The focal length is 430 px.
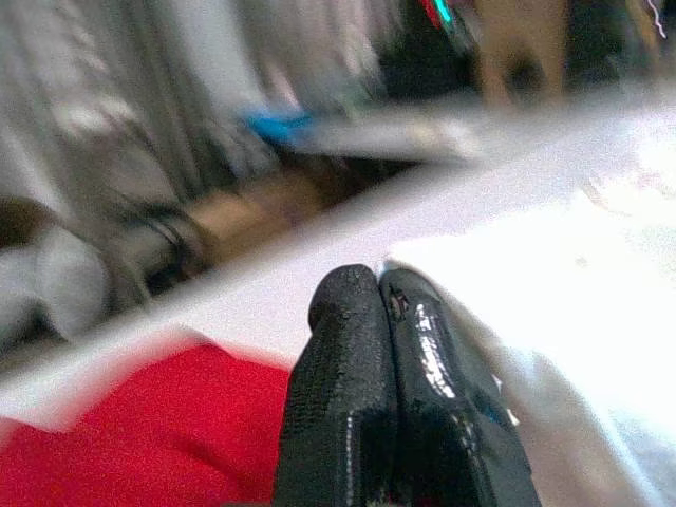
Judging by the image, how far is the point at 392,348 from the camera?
0.069m

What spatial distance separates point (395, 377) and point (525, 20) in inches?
42.73

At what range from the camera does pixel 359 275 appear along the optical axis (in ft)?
0.280

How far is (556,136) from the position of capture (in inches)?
32.04

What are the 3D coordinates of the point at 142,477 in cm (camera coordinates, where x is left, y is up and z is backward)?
(7.3, -8.1, -15.6)

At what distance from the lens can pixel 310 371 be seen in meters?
0.064

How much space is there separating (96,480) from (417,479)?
139 millimetres

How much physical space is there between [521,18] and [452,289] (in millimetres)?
1062

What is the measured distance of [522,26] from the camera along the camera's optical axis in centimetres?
94.6

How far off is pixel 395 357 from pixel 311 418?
0.65 inches

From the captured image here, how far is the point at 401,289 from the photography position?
0.081 metres

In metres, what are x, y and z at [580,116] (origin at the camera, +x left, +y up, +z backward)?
(-0.457, 0.264, -0.840)

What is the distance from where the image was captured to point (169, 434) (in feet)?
0.639

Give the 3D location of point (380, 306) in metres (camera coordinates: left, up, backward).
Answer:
(-0.006, -0.010, -0.077)

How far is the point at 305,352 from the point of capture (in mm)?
68

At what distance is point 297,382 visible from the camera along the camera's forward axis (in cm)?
6.3
